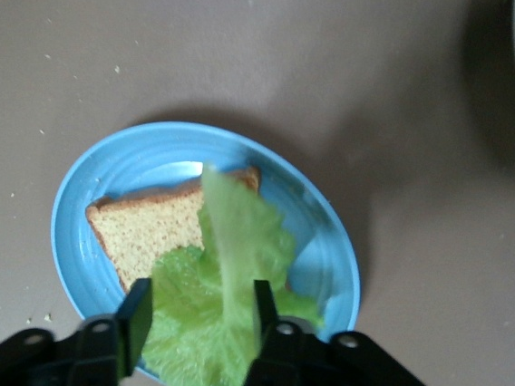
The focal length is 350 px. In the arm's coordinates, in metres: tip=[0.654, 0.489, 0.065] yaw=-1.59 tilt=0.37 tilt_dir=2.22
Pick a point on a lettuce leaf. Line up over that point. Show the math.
Lettuce leaf: at (199, 346)
Going straight down, the gripper lands at: (215, 276)
Offset right in the picture ≈ -0.003 m
Offset up in the picture ≈ -0.031 m
Picture right, in the arm's axes = (cos(yaw), sin(yaw)) = (cos(-1.59), sin(-1.59)) = (-0.019, -1.000)
Picture up, in the arm's axes = (-sin(yaw), cos(yaw)) = (1.000, -0.019)
Move = offset right × picture right + offset up × picture up = -0.003 × (-0.019, -1.000) + (-0.031) × (1.000, -0.019) = (-0.031, 0.004) m
Target = tip + move = (0.654, 0.489) + (-0.031, 0.004) = (0.623, 0.493) m
Distance to move = √((-0.031)² + 0.004²) = 0.031 m
Lined up before the move (within 0.02 m)? 0.031 ≥ 0.02, so no
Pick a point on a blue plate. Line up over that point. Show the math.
Blue plate: at (155, 154)
Going straight down, the gripper lands at: (215, 276)
Offset right in the picture ≈ -0.048 m
Offset up in the picture ≈ 0.052 m
Picture right, in the arm's axes = (cos(yaw), sin(yaw)) = (cos(-1.59), sin(-1.59)) = (-0.019, -1.000)
Picture up, in the arm's axes = (-sin(yaw), cos(yaw)) = (1.000, -0.019)
Move = offset right × picture right + offset up × picture up = -0.048 × (-0.019, -1.000) + 0.052 × (1.000, -0.019) = (0.053, 0.047) m
Target = tip + move = (0.654, 0.489) + (0.053, 0.047) = (0.707, 0.536) m
Distance to move = √(0.053² + 0.047²) = 0.071 m
Lined up before the move (within 0.02 m)? 0.071 ≥ 0.02, so no
